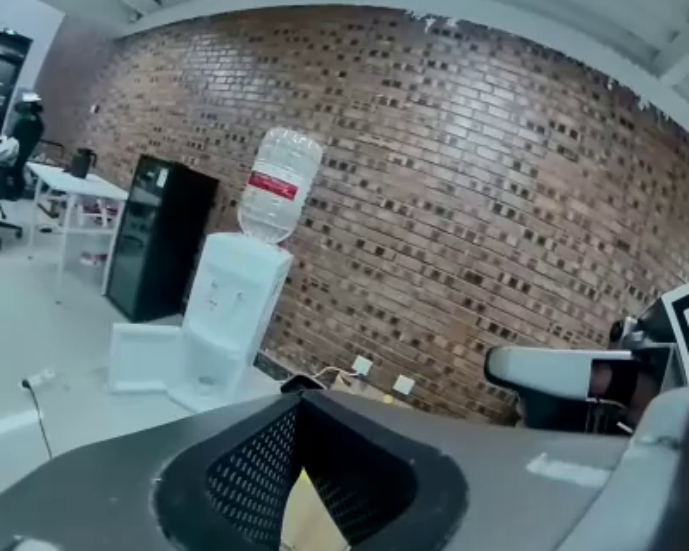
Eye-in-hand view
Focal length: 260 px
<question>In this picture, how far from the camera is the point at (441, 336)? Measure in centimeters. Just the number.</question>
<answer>129.0</answer>
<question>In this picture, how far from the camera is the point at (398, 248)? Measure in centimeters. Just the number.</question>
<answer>129.1</answer>
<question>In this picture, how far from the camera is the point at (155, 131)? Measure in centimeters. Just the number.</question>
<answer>157.5</answer>
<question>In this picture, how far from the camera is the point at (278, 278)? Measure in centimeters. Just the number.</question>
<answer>91.2</answer>
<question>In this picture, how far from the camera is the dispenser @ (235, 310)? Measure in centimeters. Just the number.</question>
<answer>88.5</answer>
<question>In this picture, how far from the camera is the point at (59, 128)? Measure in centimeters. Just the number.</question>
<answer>204.4</answer>
